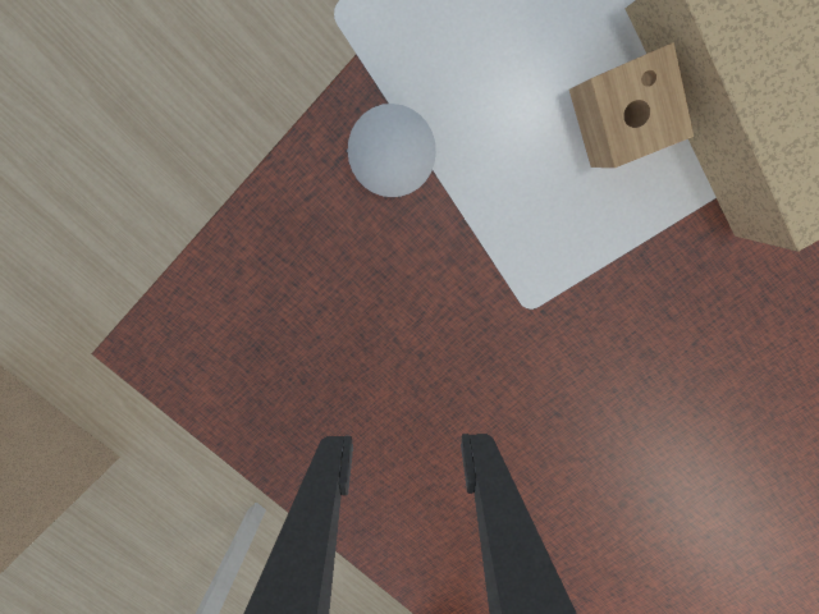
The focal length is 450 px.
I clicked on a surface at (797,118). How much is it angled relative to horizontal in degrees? 0 deg.
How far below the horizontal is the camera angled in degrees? 72 deg.
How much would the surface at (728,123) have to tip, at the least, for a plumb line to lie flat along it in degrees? 0 deg.
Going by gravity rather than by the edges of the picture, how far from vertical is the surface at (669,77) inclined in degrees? 90 deg.
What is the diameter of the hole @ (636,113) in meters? 0.018 metres.
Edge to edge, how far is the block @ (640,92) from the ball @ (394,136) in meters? 0.109 metres.
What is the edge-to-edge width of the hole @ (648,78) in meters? 0.010 metres.
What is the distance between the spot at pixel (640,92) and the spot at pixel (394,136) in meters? 0.166 metres.
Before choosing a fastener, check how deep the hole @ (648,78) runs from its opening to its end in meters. 0.006 metres.
